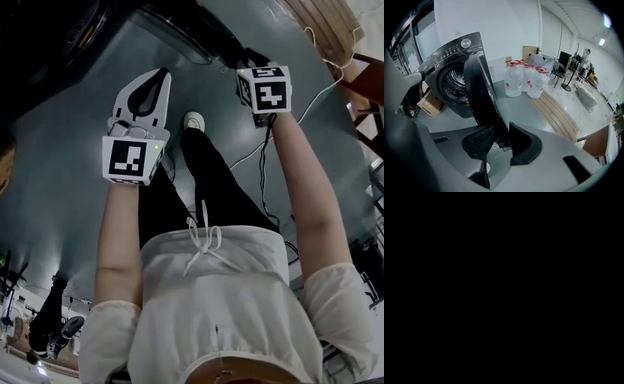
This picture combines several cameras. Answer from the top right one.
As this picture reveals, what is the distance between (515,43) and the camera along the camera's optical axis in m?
1.007

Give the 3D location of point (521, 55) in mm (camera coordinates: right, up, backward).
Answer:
(462, 1037, -1257)

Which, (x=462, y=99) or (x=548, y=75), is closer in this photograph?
(x=462, y=99)

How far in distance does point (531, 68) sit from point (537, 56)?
22.59 inches

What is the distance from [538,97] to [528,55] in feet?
3.890

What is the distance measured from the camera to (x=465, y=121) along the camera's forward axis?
725 mm

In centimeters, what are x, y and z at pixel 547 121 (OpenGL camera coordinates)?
(61.2, -36.3, -63.5)

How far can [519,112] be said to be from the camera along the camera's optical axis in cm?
76.3

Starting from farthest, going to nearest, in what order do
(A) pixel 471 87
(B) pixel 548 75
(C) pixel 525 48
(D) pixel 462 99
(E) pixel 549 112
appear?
(B) pixel 548 75 > (C) pixel 525 48 > (E) pixel 549 112 > (D) pixel 462 99 > (A) pixel 471 87

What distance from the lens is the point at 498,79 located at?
4.259 ft

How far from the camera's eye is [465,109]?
625mm

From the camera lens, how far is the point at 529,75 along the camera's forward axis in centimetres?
84.6

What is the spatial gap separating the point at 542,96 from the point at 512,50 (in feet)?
3.977

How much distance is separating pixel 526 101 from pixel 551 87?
123.1 centimetres

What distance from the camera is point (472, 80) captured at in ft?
0.279

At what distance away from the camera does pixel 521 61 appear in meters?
1.060

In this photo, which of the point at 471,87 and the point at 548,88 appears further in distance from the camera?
the point at 548,88

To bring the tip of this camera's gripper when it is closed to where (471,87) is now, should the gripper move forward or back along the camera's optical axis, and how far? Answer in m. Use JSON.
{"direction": "back", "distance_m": 0.021}

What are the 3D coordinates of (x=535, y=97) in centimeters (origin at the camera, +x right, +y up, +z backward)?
(56.0, -2.0, -92.2)

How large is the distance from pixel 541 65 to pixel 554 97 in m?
0.831

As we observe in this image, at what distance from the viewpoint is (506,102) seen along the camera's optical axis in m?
0.882

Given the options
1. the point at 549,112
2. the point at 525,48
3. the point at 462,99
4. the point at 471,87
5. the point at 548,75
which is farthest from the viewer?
the point at 548,75

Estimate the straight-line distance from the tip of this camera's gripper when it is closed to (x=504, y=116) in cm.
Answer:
65.7

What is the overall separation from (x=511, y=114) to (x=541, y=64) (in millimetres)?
1242

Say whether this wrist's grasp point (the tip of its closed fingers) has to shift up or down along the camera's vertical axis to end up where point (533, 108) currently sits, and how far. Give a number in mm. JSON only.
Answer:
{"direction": "down", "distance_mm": 143}

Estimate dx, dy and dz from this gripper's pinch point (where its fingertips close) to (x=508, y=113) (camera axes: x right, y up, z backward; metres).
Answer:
(0.081, -0.186, -0.653)

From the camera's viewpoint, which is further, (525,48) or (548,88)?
(548,88)
